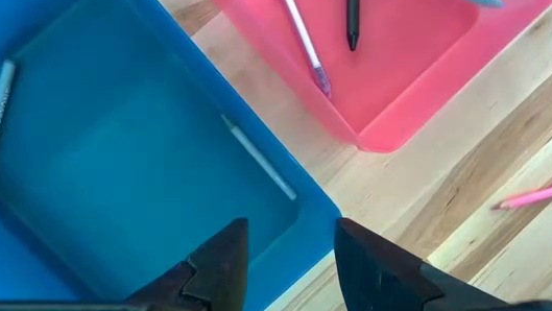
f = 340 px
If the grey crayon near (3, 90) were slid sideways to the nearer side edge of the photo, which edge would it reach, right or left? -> Left.
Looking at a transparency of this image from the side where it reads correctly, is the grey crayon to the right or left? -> Left.
